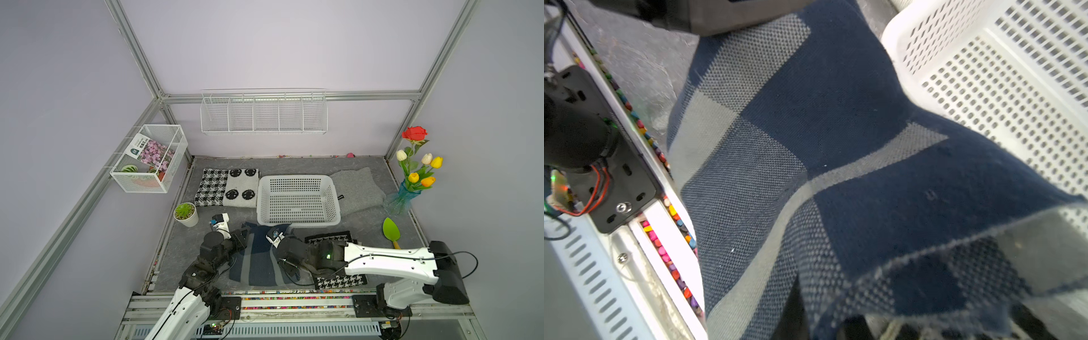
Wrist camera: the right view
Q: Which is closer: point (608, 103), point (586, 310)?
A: point (586, 310)
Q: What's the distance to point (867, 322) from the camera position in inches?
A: 2.6 in
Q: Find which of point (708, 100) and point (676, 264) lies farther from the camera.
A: point (676, 264)
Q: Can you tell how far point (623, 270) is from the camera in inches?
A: 8.9 in
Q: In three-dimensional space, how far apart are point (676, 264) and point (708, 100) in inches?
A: 7.6 in
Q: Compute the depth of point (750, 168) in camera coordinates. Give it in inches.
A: 5.1 in
